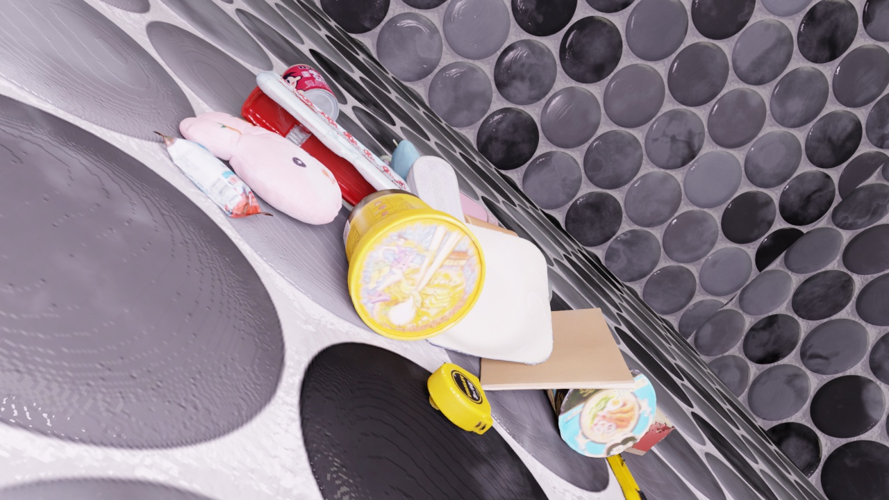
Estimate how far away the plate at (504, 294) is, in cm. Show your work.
Endpoints: (521, 237), (487, 359)
True size ≈ 13.6 cm
Size in pixels = √((521 − 487)² + (359 − 237)²) = 127 px
Focal length ≈ 640 px
Distance from the camera = focal length × true size / size in pixels = 640 × 13.6 / 127 = 68.5 cm
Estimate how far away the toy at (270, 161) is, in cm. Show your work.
Endpoints: (189, 117), (334, 219)
True size ≈ 16.6 cm
Size in pixels = √((334 − 189)² + (219 − 117)²) = 177 px
Distance from the camera = focal length × true size / size in pixels = 640 × 16.6 / 177 = 60.0 cm
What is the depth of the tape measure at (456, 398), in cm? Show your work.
Endpoints: (430, 375), (492, 425)
True size ≈ 6.6 cm
Size in pixels = √((492 − 430)² + (425 − 375)²) = 80 px
Distance from the camera = focal length × true size / size in pixels = 640 × 6.6 / 80 = 52.8 cm
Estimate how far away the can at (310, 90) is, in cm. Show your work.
Endpoints: (286, 70), (338, 114)
True size ≈ 9.8 cm
Size in pixels = √((338 − 286)² + (114 − 70)²) = 68 px
Distance from the camera = focal length × true size / size in pixels = 640 × 9.8 / 68 = 92.2 cm
